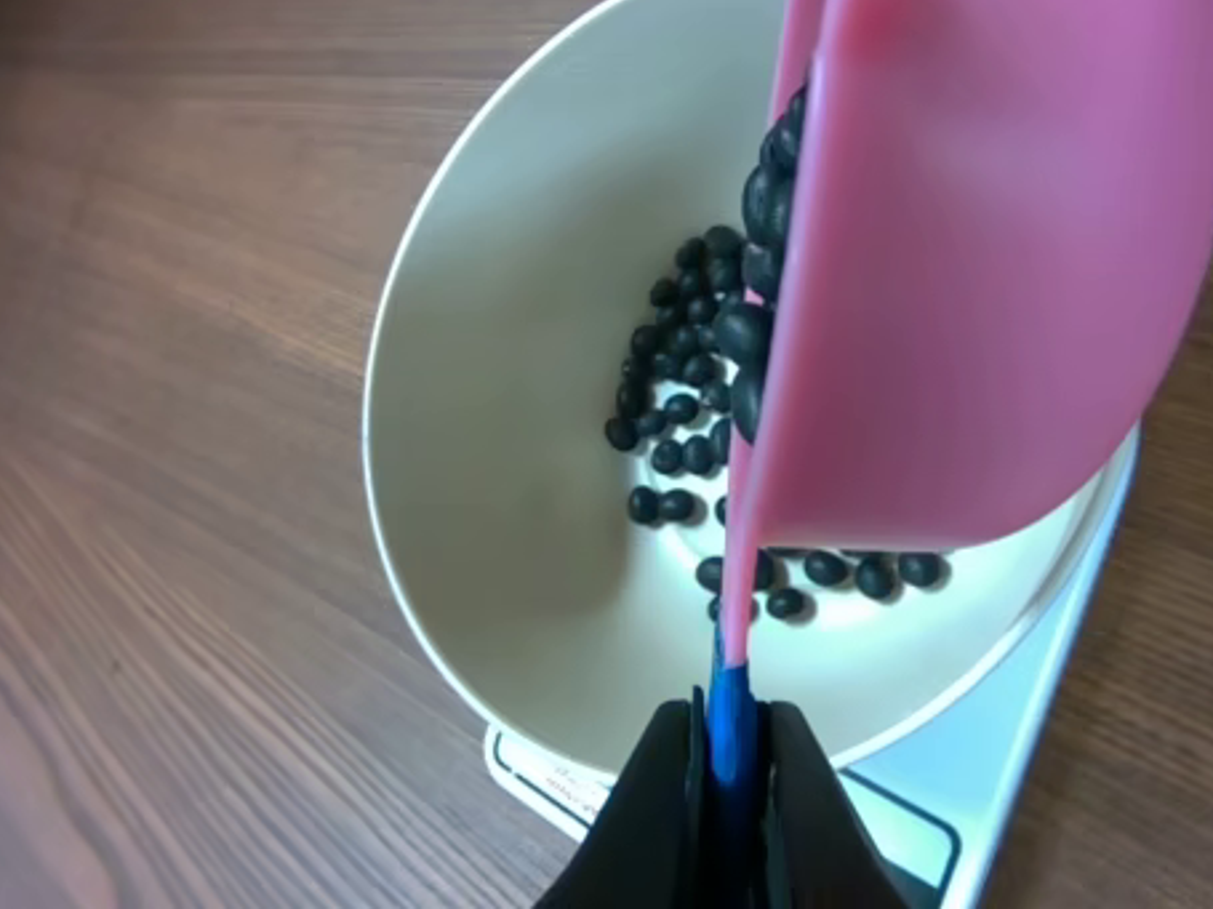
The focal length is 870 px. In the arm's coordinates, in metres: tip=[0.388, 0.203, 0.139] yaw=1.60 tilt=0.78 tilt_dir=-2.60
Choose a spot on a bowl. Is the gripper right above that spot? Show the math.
Bowl: pixel (435, 457)
Going straight down, the gripper lands at: (874, 708)
Offset right in the image ≈ -0.111 m
Offset up in the image ≈ 0.053 m
Image right, in the arm's axes = (cos(yaw), sin(yaw)) = (cos(1.60), sin(1.60)) = (-0.029, 1.000)
Image up, in the arm's axes = (-sin(yaw), cos(yaw)) = (-1.000, -0.029)
Move = offset right * image right + offset up * image up = -0.111 * (-0.029, 1.000) + 0.053 * (-1.000, -0.029) = (-0.050, -0.113) m
Goal = tip + move = (0.388, 0.203) + (-0.050, -0.113) = (0.338, 0.090) m
Distance to move = sqrt((-0.050)^2 + (-0.113)^2) = 0.124 m
Lined up (within 0.02 m)? 0.124 >= 0.02, so no
